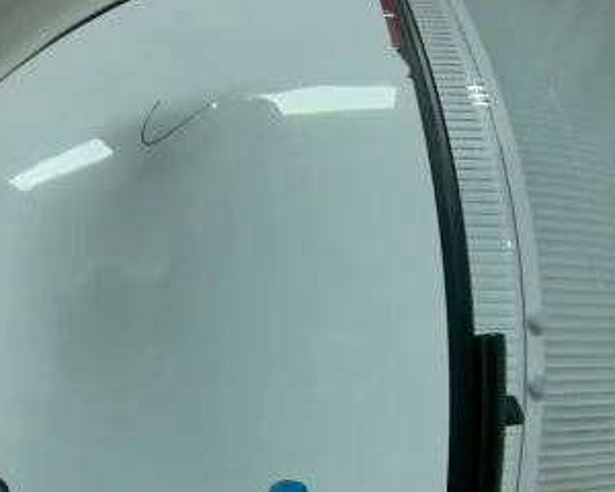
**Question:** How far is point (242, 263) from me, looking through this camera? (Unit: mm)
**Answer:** 254mm

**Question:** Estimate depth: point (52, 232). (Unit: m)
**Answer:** 0.311m

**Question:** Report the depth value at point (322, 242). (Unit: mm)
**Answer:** 248mm

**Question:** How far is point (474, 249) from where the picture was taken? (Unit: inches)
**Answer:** 20.6in

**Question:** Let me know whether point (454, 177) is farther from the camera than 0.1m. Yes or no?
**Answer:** Yes

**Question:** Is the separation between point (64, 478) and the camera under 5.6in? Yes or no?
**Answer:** No

